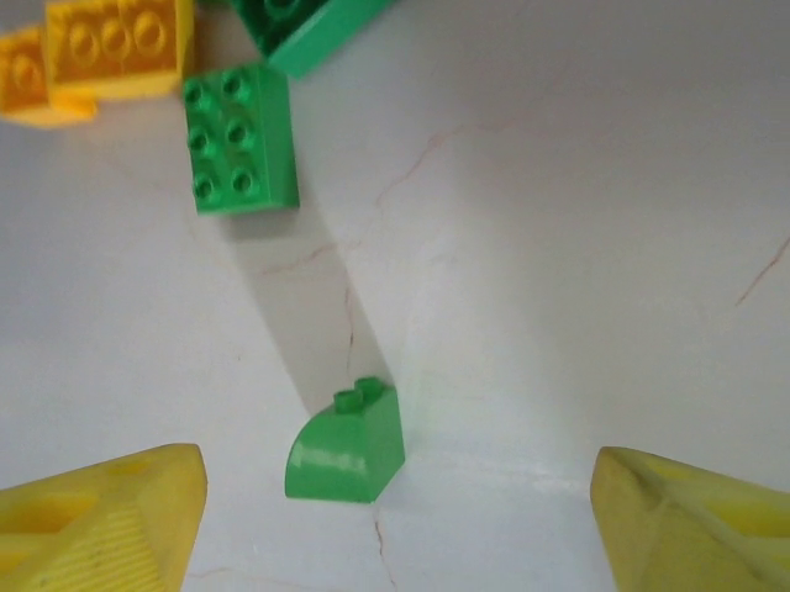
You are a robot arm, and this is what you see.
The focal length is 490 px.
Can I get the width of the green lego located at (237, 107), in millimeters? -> 36 millimeters
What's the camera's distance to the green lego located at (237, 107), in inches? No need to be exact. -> 6 inches
